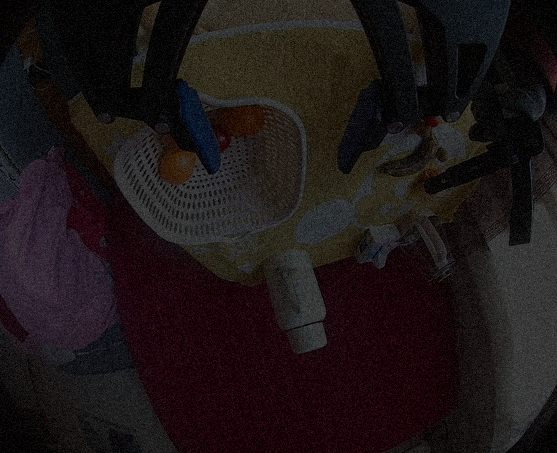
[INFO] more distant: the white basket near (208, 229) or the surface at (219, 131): white basket near (208, 229)
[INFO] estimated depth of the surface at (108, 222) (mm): 910
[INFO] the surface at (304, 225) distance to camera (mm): 420
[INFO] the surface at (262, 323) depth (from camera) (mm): 850
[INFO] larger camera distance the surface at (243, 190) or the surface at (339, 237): surface at (339, 237)
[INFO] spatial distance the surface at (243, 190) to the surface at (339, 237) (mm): 328
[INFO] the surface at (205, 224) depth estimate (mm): 254
